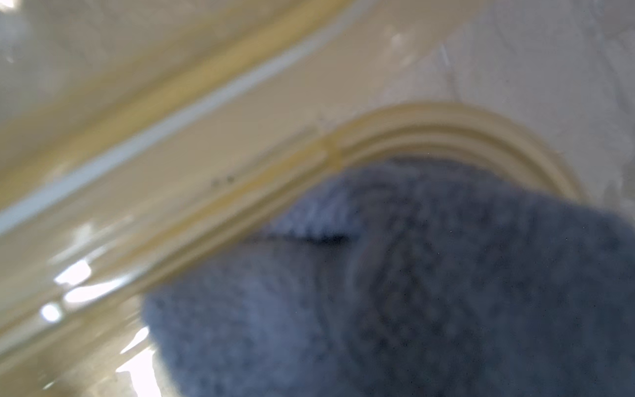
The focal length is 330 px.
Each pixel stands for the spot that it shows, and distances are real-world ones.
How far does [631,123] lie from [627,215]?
30 millimetres

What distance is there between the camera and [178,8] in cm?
9.9

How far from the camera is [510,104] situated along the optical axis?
0.104 meters

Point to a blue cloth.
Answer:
[442, 339]

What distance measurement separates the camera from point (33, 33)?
97mm

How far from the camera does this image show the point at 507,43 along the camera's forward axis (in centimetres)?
10.4

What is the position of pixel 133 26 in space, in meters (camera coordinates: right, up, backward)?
(-0.049, 0.043, -0.098)

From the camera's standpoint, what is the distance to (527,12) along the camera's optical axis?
0.104 metres

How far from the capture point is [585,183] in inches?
4.14

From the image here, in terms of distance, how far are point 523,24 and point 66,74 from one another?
0.440 feet

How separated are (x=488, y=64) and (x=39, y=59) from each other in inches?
5.02

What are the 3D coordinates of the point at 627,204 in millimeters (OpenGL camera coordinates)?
(108, -2, -106)

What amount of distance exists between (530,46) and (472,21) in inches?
0.83

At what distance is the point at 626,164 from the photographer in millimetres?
106

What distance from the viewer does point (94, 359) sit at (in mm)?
101
